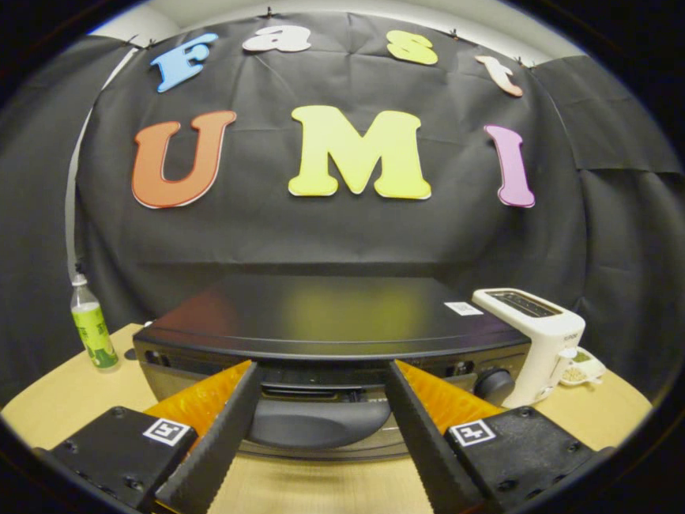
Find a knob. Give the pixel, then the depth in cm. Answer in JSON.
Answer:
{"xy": [494, 385], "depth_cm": 14.6}

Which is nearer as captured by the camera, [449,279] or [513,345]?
[513,345]

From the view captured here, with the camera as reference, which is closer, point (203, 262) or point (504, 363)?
point (504, 363)

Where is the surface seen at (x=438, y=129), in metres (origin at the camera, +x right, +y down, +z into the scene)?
(0.282, -0.424, 0.604)

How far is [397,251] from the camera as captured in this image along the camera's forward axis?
22.92 inches

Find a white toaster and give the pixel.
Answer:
(538, 337)

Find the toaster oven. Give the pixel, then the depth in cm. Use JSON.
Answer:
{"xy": [329, 330], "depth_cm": 18.8}

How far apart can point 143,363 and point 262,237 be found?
43.2 cm

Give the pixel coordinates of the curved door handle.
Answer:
(321, 421)

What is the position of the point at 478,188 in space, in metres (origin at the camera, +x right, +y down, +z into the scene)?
(0.375, -0.219, 0.602)

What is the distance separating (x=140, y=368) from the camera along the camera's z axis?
0.992ft

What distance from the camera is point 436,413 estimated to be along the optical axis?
3.23 inches

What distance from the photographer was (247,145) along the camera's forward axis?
1.755 ft

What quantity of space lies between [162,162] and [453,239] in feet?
2.584

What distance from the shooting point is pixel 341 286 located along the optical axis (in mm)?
330

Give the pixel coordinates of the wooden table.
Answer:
(75,393)

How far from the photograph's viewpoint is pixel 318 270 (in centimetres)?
55.7

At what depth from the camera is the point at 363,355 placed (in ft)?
0.493

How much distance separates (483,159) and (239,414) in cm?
80.4

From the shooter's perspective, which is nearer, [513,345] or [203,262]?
[513,345]

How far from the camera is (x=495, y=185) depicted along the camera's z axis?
604 mm

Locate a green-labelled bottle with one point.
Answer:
(93, 330)

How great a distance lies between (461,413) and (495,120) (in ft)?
3.063
